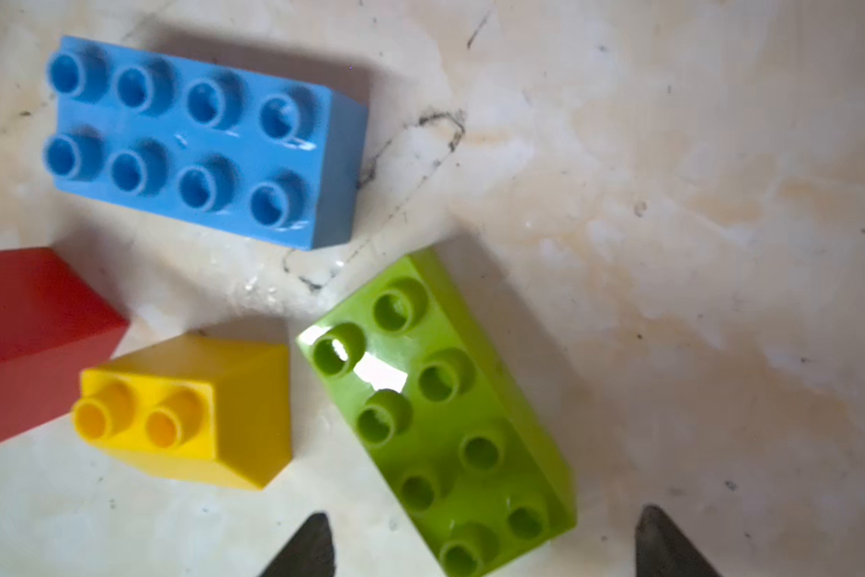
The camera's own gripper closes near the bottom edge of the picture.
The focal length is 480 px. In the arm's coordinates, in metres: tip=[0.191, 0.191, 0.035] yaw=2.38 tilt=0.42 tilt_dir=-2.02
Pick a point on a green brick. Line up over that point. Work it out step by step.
Green brick: at (430, 399)
Going straight down, the gripper lands at: (481, 534)
Gap right in the picture ≈ -0.009 m
Gap up in the picture ≈ 0.027 m
Picture right, in the arm's axes = (cos(yaw), sin(yaw)) = (cos(2.38), sin(2.38)) = (-0.724, 0.690)
Picture up, in the arm's axes = (-sin(yaw), cos(yaw)) = (-0.690, -0.724)
Move = gap right * picture right + gap up * picture up = -0.009 * (-0.724, 0.690) + 0.027 * (-0.690, -0.724) = (-0.012, -0.026) m
New position = tip + move = (0.191, 0.191) + (-0.012, -0.026) = (0.179, 0.165) m
Distance to move = sqrt((-0.012)^2 + (-0.026)^2) = 0.029 m
Already lined up (within 0.02 m)? 0.029 >= 0.02, so no
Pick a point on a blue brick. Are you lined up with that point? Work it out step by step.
Blue brick: at (199, 143)
Going straight down, the gripper lands at: (481, 534)
Gap right in the picture ≈ -0.060 m
Gap up in the picture ≈ 0.076 m
Picture right, in the arm's axes = (cos(yaw), sin(yaw)) = (cos(2.38), sin(2.38)) = (-0.724, 0.690)
Picture up, in the arm's axes = (-sin(yaw), cos(yaw)) = (-0.690, -0.724)
Move = gap right * picture right + gap up * picture up = -0.060 * (-0.724, 0.690) + 0.076 * (-0.690, -0.724) = (-0.009, -0.096) m
New position = tip + move = (0.191, 0.191) + (-0.009, -0.096) = (0.182, 0.095) m
Distance to move = sqrt((-0.009)^2 + (-0.096)^2) = 0.096 m
Lined up (within 0.02 m)? 0.096 >= 0.02, so no
